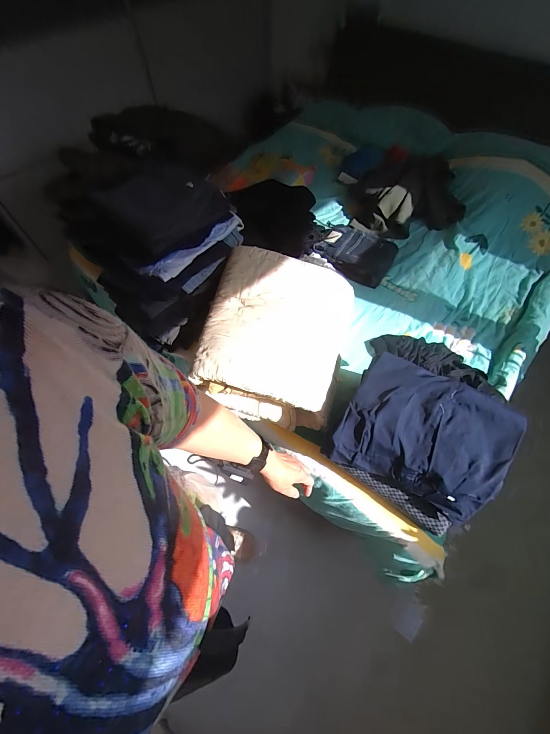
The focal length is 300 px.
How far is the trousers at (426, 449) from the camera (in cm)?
74.7
